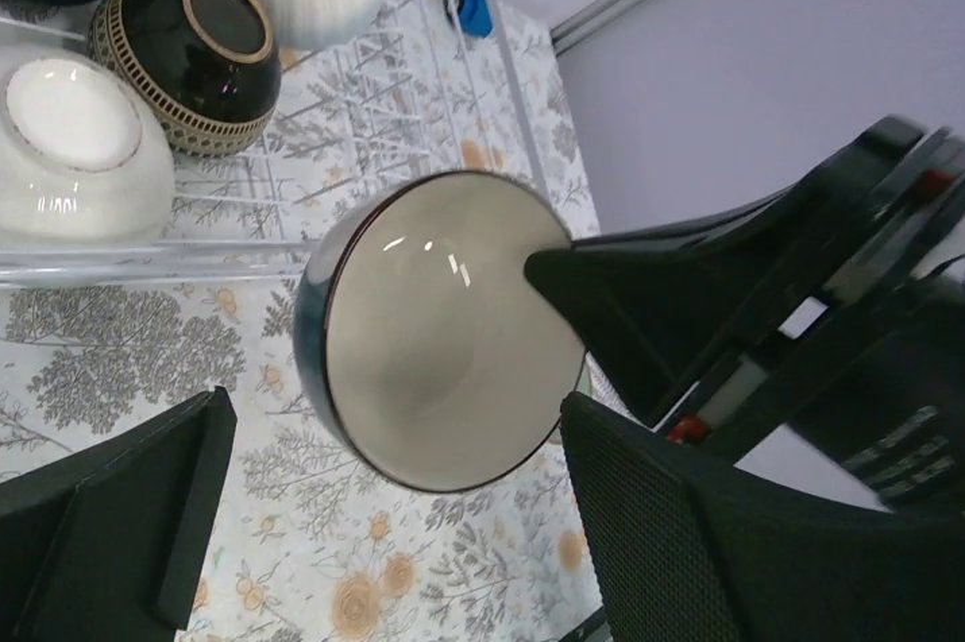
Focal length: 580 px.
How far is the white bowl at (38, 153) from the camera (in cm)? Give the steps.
Real size ≈ 8.6 cm
Edges: (38, 45), (38, 246)
Apparent size = 246 - 45 = 201 px
Depth = focal length × real size / apparent size = 580 × 8.6 / 201 = 24.8 cm
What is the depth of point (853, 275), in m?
0.129
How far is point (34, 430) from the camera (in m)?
0.287
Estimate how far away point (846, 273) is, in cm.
13.1
